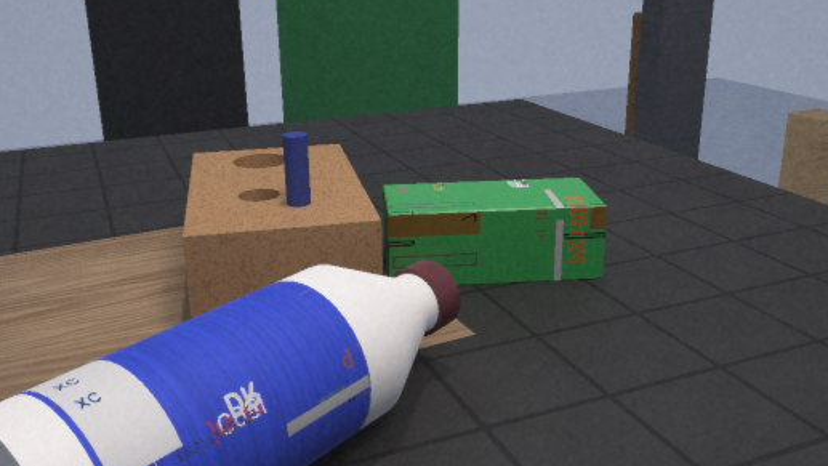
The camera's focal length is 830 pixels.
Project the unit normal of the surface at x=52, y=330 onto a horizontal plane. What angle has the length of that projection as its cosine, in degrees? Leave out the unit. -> 90
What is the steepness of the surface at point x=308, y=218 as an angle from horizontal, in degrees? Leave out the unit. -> 2
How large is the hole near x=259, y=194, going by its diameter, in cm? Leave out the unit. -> 2.1
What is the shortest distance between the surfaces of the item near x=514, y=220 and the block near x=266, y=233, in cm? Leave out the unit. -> 1.0
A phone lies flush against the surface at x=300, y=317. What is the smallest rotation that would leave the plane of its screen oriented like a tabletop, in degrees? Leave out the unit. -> 27
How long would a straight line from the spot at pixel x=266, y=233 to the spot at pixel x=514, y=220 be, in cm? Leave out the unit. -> 13.2
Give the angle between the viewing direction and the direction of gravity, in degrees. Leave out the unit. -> 70
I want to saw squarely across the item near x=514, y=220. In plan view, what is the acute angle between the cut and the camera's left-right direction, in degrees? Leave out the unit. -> 85
